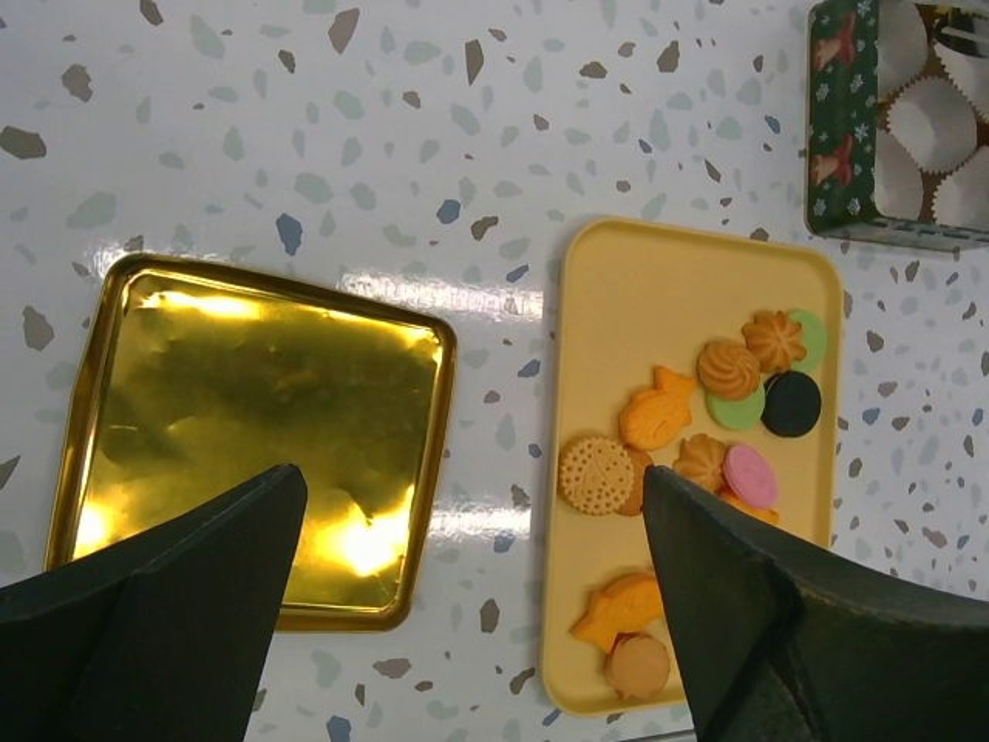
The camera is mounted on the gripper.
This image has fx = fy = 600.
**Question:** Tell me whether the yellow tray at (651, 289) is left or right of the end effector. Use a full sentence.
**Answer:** The side of the gripper that the yellow tray at (651, 289) is on is the right.

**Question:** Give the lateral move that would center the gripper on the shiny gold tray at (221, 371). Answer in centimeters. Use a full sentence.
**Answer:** The left-right offset of the shiny gold tray at (221, 371) with respect to the end effector is 13.5 centimeters left.

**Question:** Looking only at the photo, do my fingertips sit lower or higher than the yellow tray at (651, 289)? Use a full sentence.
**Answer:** The fingertips are lower in the photo.

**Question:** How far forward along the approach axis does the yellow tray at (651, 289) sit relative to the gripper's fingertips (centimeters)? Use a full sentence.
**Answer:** The forward distance from the fingertips along the gripper's axis to the yellow tray at (651, 289) is 21.9 centimeters.

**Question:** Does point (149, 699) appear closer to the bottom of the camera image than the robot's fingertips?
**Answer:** Yes.

